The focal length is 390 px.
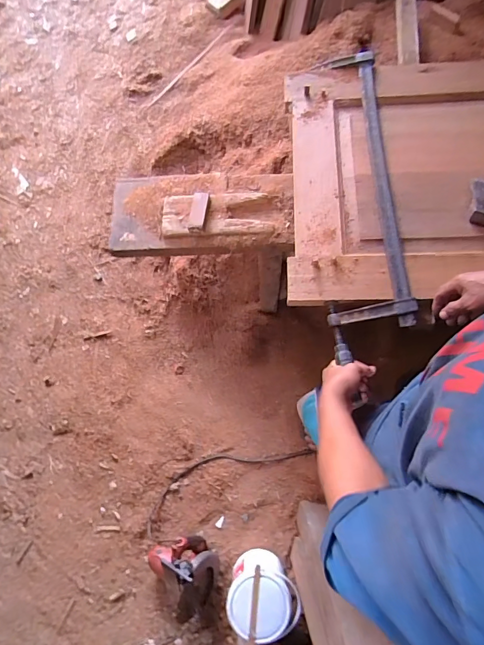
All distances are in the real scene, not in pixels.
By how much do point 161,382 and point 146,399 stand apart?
3.29 inches

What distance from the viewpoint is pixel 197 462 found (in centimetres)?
141.1

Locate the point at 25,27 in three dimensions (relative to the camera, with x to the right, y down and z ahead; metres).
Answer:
(-1.088, -1.486, 1.973)

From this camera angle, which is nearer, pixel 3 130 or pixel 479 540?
pixel 479 540

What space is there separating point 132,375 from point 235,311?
1.582 feet

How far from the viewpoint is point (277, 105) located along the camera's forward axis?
1.30 meters

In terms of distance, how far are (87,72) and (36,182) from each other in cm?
59.9

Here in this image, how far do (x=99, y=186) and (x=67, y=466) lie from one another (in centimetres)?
115.1

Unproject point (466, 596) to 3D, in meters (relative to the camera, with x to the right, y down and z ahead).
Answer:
(0.104, 0.127, 0.180)

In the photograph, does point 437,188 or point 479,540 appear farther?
point 437,188

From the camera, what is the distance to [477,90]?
862mm

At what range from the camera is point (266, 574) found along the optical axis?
3.835 ft

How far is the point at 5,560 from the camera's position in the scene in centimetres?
142.7

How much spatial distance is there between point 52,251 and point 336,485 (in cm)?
161.0

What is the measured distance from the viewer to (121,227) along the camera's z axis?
943mm

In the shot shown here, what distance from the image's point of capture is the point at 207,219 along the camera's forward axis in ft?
2.95

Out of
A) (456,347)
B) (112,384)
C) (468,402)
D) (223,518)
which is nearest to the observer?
(468,402)

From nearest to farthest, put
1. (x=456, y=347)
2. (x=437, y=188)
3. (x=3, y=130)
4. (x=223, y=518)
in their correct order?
(x=456, y=347) → (x=437, y=188) → (x=223, y=518) → (x=3, y=130)

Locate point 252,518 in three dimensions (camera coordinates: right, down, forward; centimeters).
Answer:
(3.7, 67.6, 136.1)

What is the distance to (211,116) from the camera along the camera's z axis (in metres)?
1.52

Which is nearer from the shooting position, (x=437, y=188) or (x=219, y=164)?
(x=437, y=188)

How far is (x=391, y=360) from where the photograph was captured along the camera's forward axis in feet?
4.56

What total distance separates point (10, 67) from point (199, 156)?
1160 millimetres
